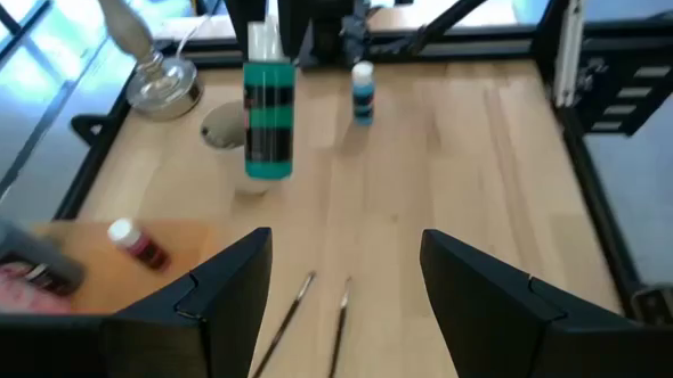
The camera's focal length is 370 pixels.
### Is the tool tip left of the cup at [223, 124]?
No.

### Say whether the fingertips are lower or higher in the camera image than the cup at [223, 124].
Lower.

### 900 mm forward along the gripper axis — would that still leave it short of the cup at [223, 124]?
No.

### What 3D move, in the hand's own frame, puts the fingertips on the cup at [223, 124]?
Left by 126 mm; down by 40 mm; forward by 378 mm.

